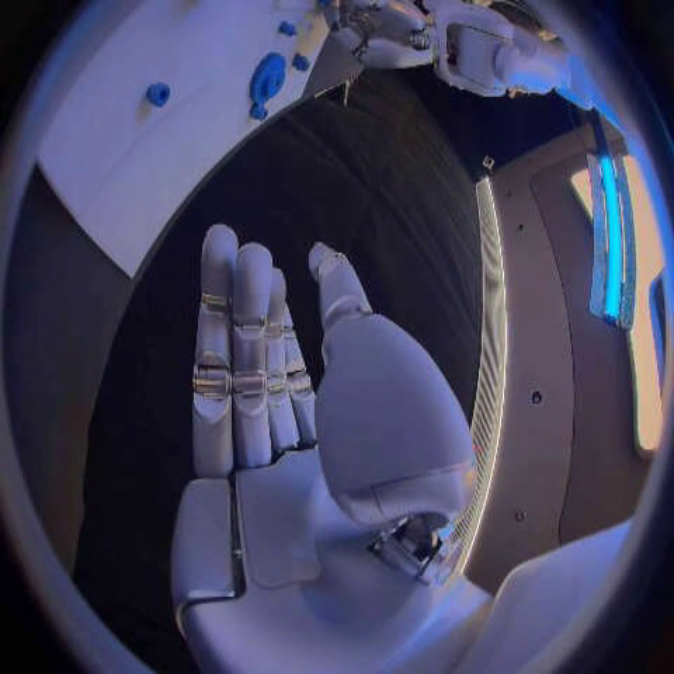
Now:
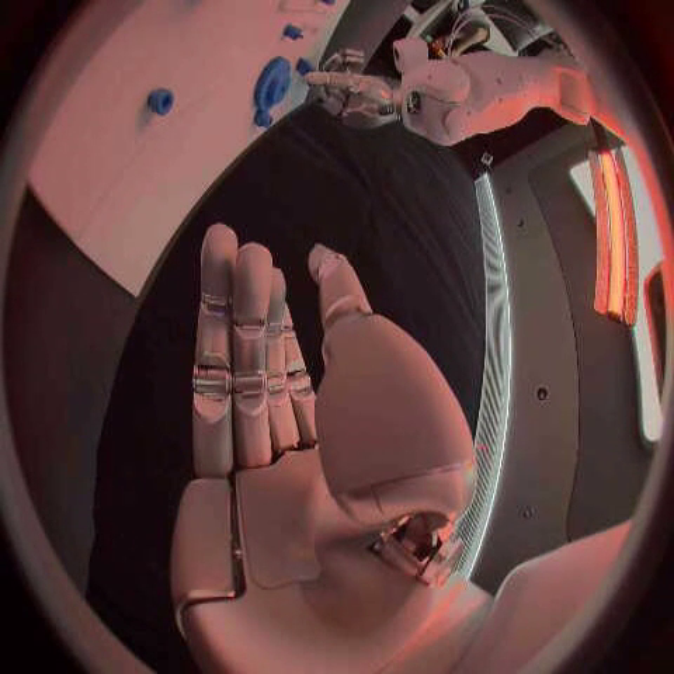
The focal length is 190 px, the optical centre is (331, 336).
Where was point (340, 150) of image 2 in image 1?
[340, 147]
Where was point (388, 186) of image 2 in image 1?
[387, 184]
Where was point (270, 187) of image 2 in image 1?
[269, 181]
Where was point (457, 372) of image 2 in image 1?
[452, 373]
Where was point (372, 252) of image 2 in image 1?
[370, 248]
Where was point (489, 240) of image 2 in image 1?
[488, 242]
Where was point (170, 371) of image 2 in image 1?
[164, 359]
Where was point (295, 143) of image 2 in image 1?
[295, 139]
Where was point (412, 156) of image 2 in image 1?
[412, 156]
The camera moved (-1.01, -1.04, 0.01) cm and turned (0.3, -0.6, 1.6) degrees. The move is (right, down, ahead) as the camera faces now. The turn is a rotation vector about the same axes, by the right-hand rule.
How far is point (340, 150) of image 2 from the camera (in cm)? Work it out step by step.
Match in image 1: (340, 147)
Lens distortion: small
With the camera's turn undone = (340, 147) rotated by (-0.3, 0.6, -1.6) degrees = (337, 149)
Parallax in x = 337 − 340 = -3 px, too small to triangulate
Estimated depth ≈ 66.7 cm
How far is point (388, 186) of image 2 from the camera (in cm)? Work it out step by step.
Match in image 1: (387, 184)
Lens distortion: too large to triangulate
Estimated depth ≈ 76.7 cm
